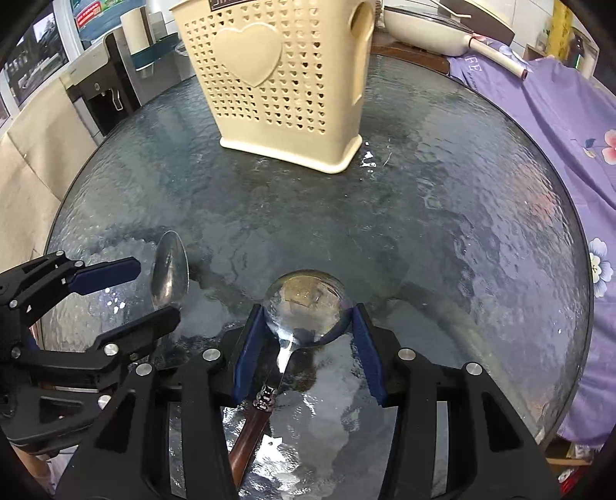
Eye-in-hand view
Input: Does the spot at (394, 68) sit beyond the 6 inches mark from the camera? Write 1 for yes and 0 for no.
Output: 1
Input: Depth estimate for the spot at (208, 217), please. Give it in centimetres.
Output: Roughly 17.3 centimetres from the viewpoint.
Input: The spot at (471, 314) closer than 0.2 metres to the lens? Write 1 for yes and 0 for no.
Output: 1
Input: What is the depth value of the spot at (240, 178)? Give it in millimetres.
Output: About 190 millimetres from the camera.
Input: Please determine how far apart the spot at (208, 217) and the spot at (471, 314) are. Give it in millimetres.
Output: They're about 202 millimetres apart.
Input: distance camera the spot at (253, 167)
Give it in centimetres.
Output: It's about 19.5 centimetres away.
